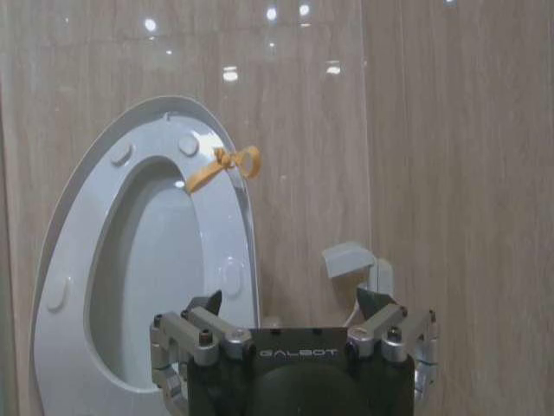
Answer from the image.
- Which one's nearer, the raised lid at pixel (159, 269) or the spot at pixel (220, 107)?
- The raised lid at pixel (159, 269)
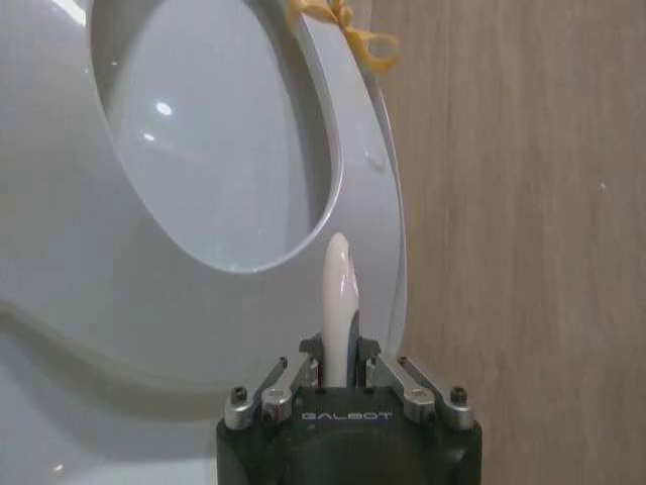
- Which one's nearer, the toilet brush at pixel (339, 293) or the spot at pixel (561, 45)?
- The toilet brush at pixel (339, 293)
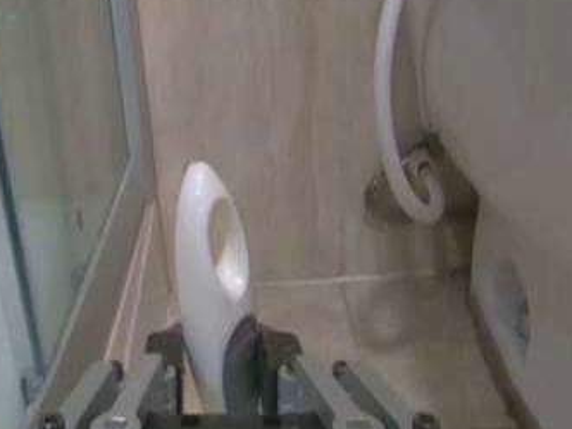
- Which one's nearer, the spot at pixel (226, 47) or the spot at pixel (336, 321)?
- The spot at pixel (226, 47)
